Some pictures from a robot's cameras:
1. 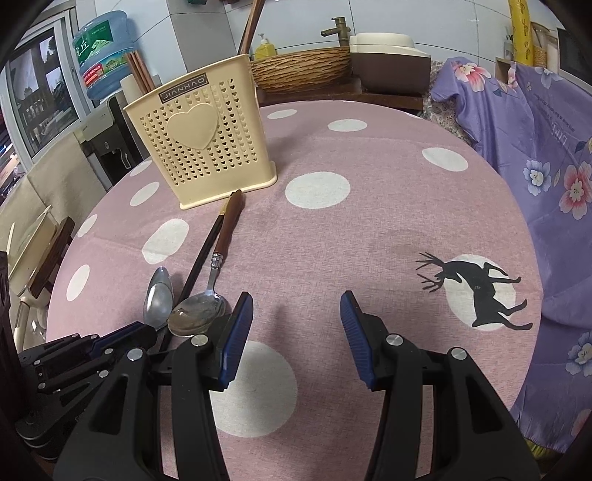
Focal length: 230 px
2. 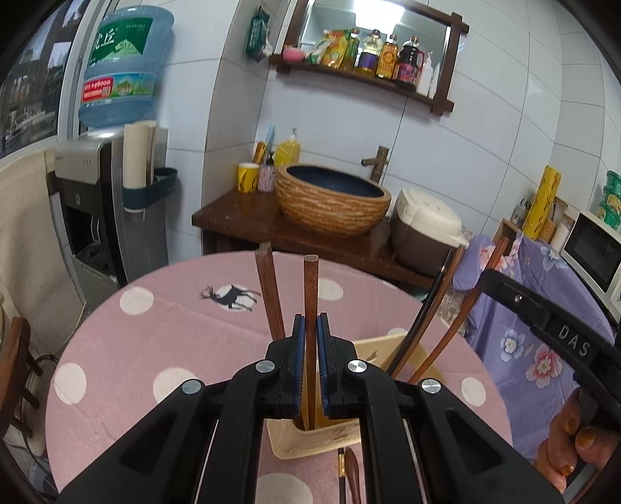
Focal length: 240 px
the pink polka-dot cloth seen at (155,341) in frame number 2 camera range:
29.0 cm
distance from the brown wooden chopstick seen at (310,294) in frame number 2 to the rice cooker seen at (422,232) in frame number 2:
53.4 cm
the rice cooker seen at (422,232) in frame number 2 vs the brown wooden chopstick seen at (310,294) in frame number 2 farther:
The rice cooker
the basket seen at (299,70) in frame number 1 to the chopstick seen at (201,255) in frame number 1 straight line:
63.5 cm
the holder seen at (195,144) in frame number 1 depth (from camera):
21.1 cm
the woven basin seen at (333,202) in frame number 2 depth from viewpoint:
60.9 cm
